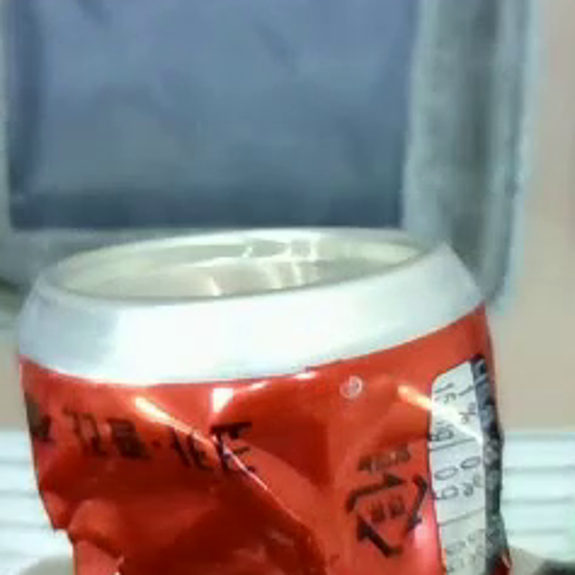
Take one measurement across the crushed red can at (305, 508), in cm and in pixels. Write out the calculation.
Physical size ≈ 4.8 cm
Edge pixels: (54, 523), (497, 498)
Size in the image = √((497 - 54)² + (523 - 498)²) = 444 px
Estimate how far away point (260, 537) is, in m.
0.083
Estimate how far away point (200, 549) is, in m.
0.084
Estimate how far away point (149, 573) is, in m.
0.087
